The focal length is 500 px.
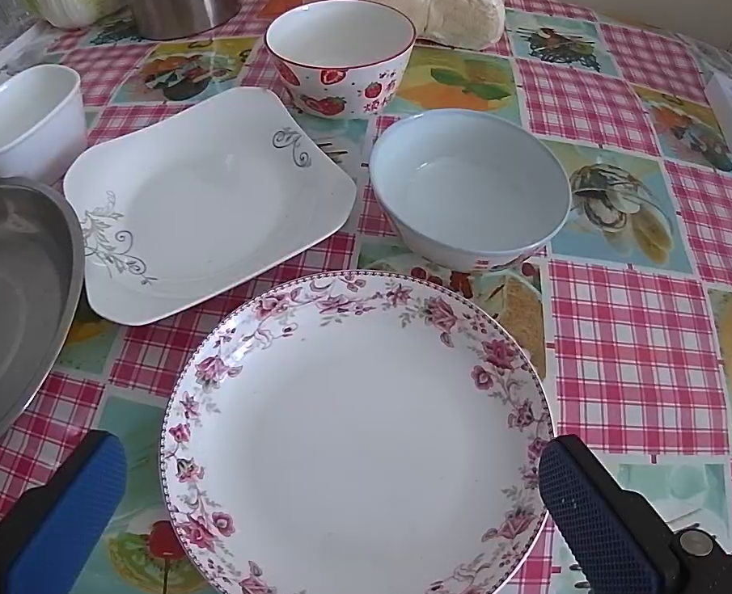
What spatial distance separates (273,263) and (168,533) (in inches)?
5.94

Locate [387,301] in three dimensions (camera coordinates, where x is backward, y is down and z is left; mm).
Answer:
(-262, 3, -12)

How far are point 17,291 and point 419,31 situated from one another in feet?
1.336

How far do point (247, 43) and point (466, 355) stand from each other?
1.228 ft

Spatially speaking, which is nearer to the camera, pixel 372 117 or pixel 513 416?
pixel 513 416

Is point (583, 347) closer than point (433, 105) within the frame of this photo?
Yes

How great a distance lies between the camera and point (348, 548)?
8.10 inches

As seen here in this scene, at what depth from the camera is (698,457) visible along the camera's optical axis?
0.232 m

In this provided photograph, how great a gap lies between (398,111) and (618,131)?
19.3 cm

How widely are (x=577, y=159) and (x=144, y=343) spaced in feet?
1.100

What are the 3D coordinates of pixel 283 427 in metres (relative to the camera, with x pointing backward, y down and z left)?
(-0.237, 0.064, 0.040)

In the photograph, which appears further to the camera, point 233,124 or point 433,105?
point 433,105

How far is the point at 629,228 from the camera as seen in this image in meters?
0.320

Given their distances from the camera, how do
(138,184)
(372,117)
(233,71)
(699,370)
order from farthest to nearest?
(233,71), (372,117), (138,184), (699,370)

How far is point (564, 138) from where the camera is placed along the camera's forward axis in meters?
0.367

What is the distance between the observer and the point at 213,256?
0.290 m

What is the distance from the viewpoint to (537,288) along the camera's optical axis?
0.957ft

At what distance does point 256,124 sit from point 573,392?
10.87 inches

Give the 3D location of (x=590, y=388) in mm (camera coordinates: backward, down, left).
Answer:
(-257, 51, -127)

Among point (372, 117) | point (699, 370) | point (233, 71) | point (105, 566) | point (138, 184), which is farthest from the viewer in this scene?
point (233, 71)

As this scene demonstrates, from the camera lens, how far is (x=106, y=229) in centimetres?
29.2

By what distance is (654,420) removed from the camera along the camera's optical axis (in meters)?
0.245

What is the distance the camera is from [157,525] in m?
0.208
